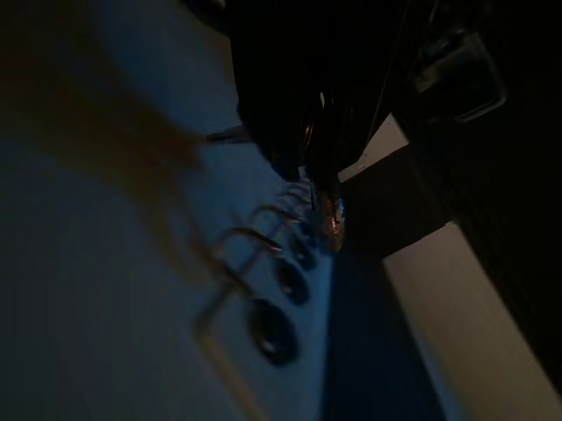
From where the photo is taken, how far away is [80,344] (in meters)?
0.081

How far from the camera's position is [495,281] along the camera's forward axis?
772 millimetres

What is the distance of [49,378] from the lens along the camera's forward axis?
0.073 m

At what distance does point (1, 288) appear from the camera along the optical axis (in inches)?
2.87

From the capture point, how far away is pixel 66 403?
0.239ft

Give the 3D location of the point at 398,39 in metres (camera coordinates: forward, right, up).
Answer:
(0.058, 0.020, 0.030)

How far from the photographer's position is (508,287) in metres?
0.771

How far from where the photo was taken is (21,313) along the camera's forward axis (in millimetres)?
74

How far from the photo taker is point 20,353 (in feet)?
0.231

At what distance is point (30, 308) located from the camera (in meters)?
0.076
